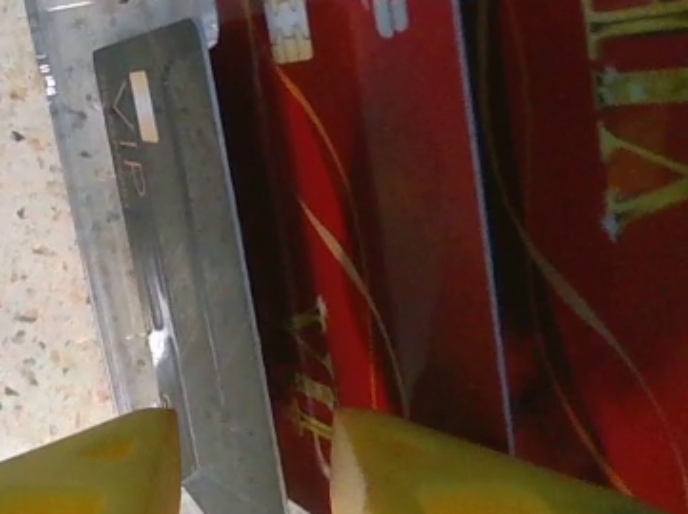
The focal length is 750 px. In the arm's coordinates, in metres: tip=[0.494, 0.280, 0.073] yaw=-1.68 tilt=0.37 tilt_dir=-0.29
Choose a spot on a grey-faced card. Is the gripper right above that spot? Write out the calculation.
Grey-faced card: at (185, 315)
Going straight down, the gripper lands at: (249, 409)
Offset right in the picture ≈ -0.009 m
Offset up in the picture ≈ 0.010 m
Picture right, in the arm's axes = (cos(yaw), sin(yaw)) = (cos(-1.68), sin(-1.68)) = (-0.109, -0.994)
Picture up, in the arm's axes = (-sin(yaw), cos(yaw)) = (0.994, -0.109)
Move = offset right * picture right + offset up * picture up = -0.009 * (-0.109, -0.994) + 0.010 * (0.994, -0.109) = (0.011, 0.008) m
Goal = tip + move = (0.494, 0.280) + (0.011, 0.008) = (0.505, 0.288) m
Length of the move = sqrt(0.011^2 + 0.008^2) = 0.014 m
Lined up (within 0.02 m)? 0.014 < 0.02, so yes
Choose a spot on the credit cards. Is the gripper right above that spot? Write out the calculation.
Credit cards: at (662, 181)
Going straight down, the gripper lands at: (249, 409)
Offset right in the picture ≈ 0.036 m
Offset up in the picture ≈ 0.035 m
Picture right, in the arm's axes = (cos(yaw), sin(yaw)) = (cos(-1.68), sin(-1.68)) = (-0.109, -0.994)
Picture up, in the arm's axes = (-sin(yaw), cos(yaw)) = (0.994, -0.109)
Move = offset right * picture right + offset up * picture up = 0.036 * (-0.109, -0.994) + 0.035 * (0.994, -0.109) = (0.031, -0.040) m
Goal = tip + move = (0.494, 0.280) + (0.031, -0.040) = (0.525, 0.240) m
Length of the move = sqrt(0.031^2 + (-0.040)^2) = 0.051 m
Lined up (within 0.02 m)? 0.051 >= 0.02, so no
